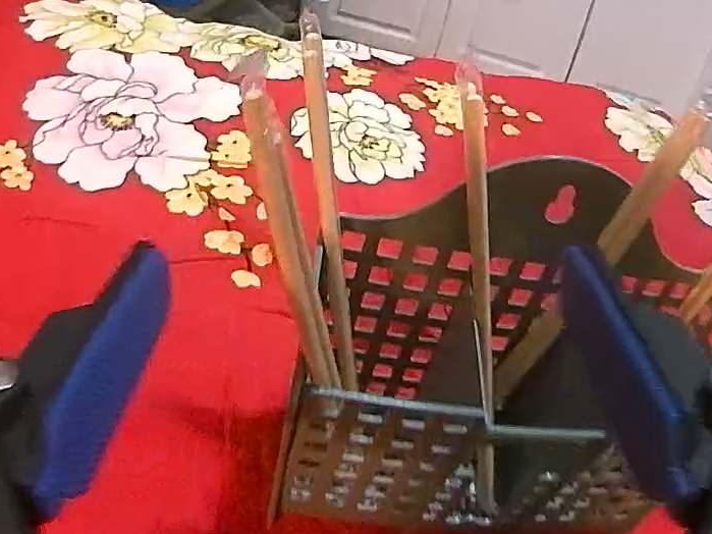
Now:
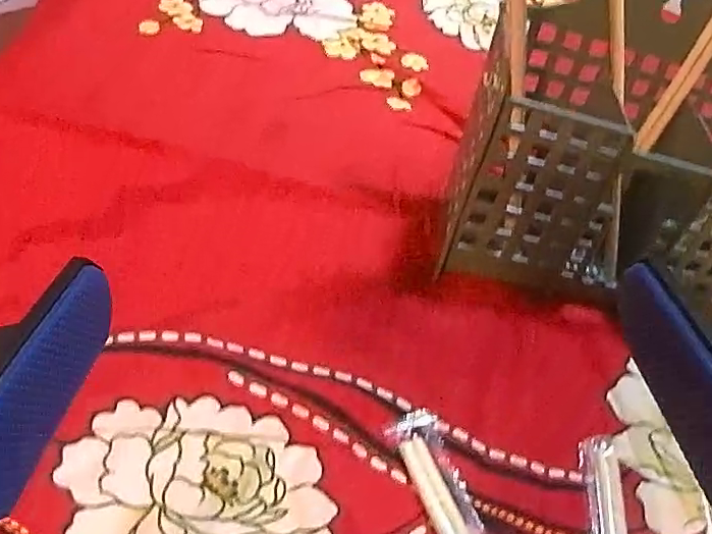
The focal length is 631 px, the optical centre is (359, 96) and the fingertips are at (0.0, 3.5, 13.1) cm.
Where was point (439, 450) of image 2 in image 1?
out of view
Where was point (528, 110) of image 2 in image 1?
[344, 401]
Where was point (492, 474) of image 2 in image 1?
out of view
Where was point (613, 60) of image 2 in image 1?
[477, 281]
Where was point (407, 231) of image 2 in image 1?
[238, 468]
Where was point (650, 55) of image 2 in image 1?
[531, 262]
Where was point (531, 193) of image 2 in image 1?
[363, 462]
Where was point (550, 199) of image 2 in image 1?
[389, 467]
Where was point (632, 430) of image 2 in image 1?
out of view
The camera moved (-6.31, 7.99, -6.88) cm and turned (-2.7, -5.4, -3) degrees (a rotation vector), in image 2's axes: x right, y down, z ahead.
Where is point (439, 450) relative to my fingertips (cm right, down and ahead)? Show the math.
Same point in image 1: out of view, so can't triangulate
Depth ≈ 21.6 cm
Right of the camera ≈ 3.1 cm
Down from the camera ≈ 13.8 cm
From the fingertips = (right, down, depth) - fingertips = (3.1, 13.8, 21.6) - (0.0, 3.5, 13.1) = (3.1, 10.3, 8.5) cm
Would closing now pinch that exact spot? no
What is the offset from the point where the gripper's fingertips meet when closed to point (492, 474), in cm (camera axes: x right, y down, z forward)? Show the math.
Same point in image 1: out of view, so can't triangulate
Depth ≈ 20.8 cm
Right of the camera ≈ 5.1 cm
Down from the camera ≈ 14.6 cm
From the fingertips = (right, down, depth) - fingertips = (5.1, 14.6, 20.8) - (0.0, 3.5, 13.1) = (5.1, 11.1, 7.7) cm
Would closing now pinch that exact spot? no
